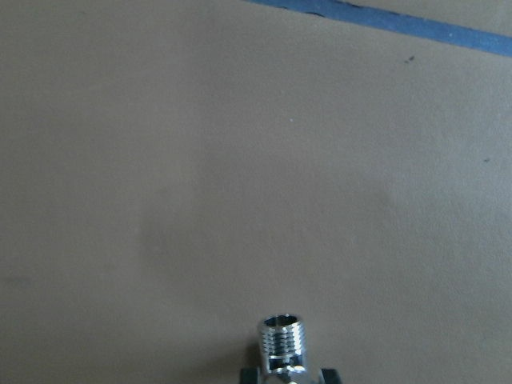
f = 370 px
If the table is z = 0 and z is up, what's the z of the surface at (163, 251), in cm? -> 0.0 cm
